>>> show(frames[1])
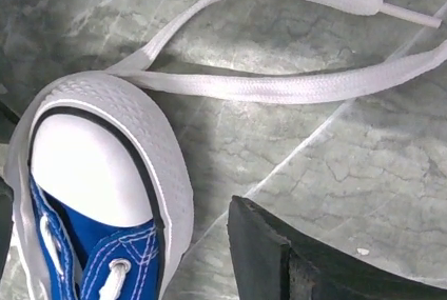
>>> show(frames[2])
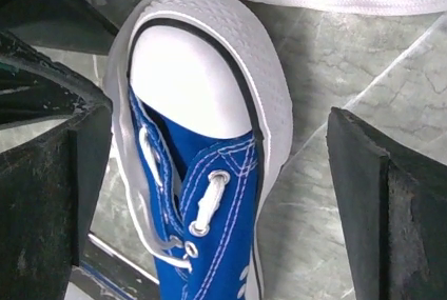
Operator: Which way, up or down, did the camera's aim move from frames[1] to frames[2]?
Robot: Down
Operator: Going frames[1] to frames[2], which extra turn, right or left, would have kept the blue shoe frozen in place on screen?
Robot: Right
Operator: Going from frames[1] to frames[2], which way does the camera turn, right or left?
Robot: Left
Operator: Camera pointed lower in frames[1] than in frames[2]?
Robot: No
